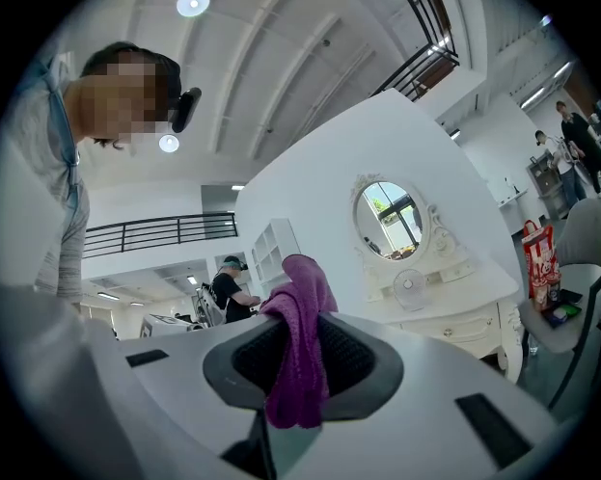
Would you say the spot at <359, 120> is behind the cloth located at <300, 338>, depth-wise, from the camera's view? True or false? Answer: True
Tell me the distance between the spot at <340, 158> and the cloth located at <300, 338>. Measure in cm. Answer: About 133.3 centimeters
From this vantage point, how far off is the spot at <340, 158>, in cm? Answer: About 112.9 centimeters
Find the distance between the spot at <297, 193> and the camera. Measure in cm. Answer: About 165.0 centimeters
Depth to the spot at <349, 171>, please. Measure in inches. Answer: About 42.3 inches
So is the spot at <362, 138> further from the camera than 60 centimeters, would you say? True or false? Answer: True
